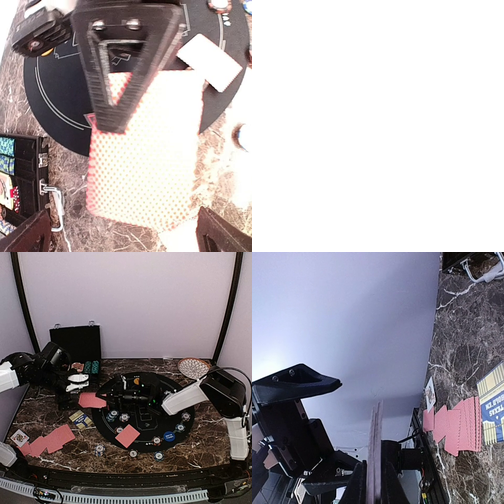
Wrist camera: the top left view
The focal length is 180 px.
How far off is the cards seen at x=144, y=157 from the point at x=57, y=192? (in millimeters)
As the crow flies, the point at x=57, y=192 to the cards seen at x=144, y=157 is 284 millimeters.

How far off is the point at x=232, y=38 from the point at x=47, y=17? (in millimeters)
As the crow flies, the point at x=47, y=17 to the point at x=232, y=38 is 267 millimeters.

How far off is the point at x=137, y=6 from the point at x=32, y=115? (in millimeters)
As the crow flies, the point at x=32, y=115 to the point at x=137, y=6 is 355 millimeters.

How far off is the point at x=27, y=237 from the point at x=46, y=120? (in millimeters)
As the crow flies, the point at x=46, y=120 to the point at x=27, y=237 is 312 millimeters.

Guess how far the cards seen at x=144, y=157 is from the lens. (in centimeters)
The cards seen at x=144, y=157 is at a depth of 9.7 centimeters.

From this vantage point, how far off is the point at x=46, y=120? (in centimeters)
From the lens, the point at x=46, y=120 is about 34.4 centimeters away.

